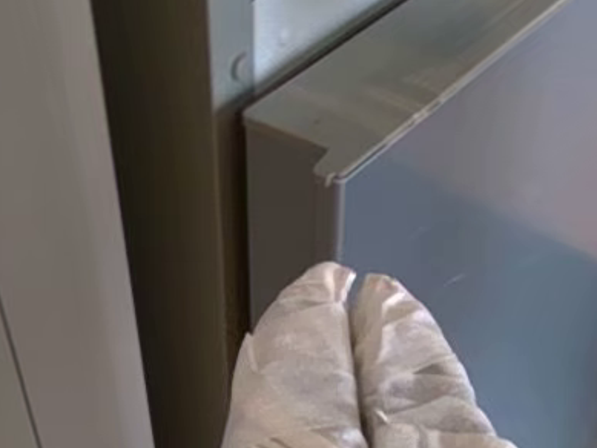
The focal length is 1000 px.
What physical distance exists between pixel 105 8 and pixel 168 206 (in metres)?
0.091

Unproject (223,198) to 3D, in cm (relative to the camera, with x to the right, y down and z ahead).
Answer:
(-3.3, -1.0, 43.2)

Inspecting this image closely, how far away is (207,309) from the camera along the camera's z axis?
479mm

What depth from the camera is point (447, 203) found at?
1.567 ft

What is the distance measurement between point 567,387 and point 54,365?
604 mm

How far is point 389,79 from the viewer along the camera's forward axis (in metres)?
0.430

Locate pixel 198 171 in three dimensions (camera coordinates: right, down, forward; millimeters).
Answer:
(-43, -21, 426)

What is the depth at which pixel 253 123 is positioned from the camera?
0.404 m

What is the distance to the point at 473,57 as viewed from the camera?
44.9cm

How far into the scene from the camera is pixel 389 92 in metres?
0.424

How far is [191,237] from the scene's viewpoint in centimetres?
45.4

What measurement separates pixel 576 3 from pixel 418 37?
0.096 metres

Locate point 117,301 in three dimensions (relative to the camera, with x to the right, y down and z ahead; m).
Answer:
(-0.080, 0.034, 0.439)

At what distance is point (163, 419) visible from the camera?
1.832 feet

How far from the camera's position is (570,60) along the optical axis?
53.3 centimetres
